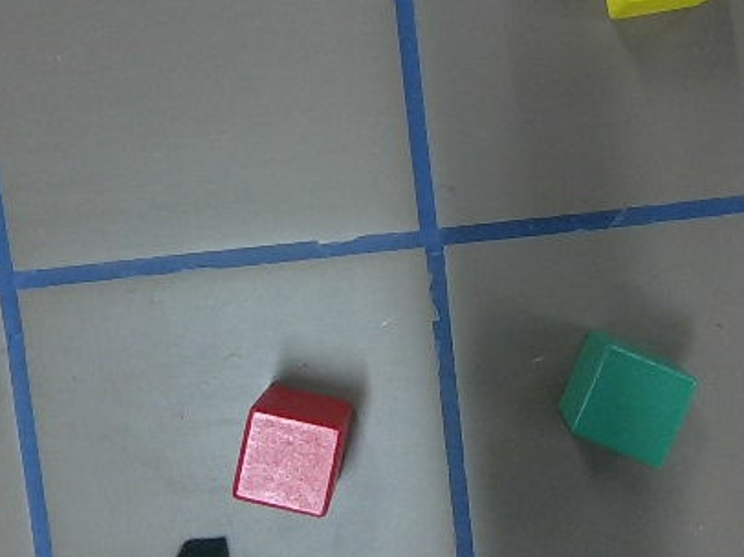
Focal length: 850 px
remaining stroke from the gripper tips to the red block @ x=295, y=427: 26.2 cm.
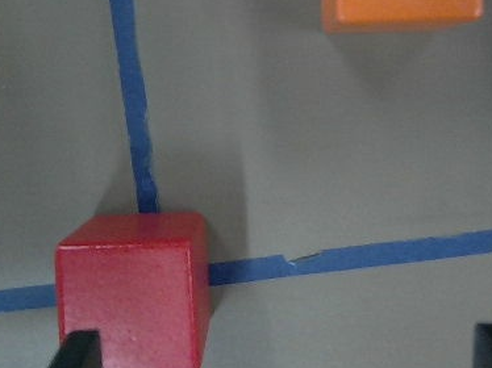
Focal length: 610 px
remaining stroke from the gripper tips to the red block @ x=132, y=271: 5.3 cm.
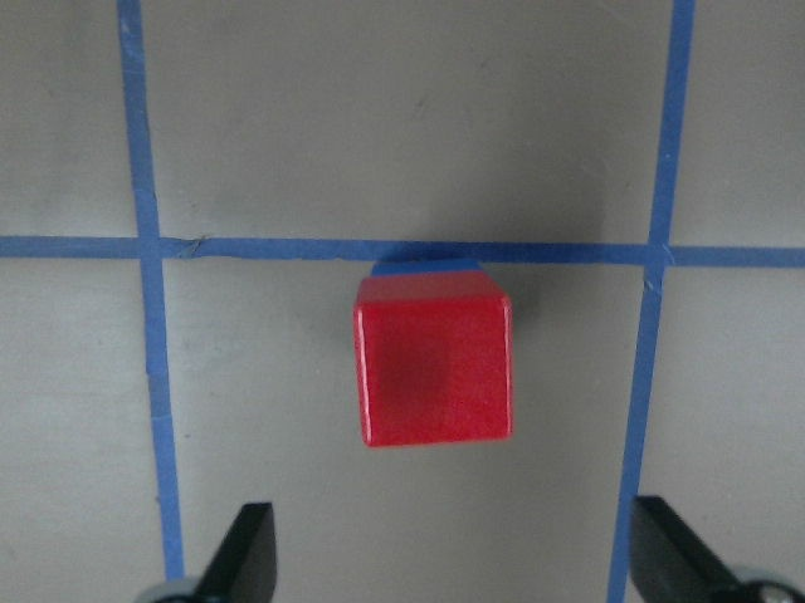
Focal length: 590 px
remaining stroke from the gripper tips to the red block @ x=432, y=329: 3.2 cm.
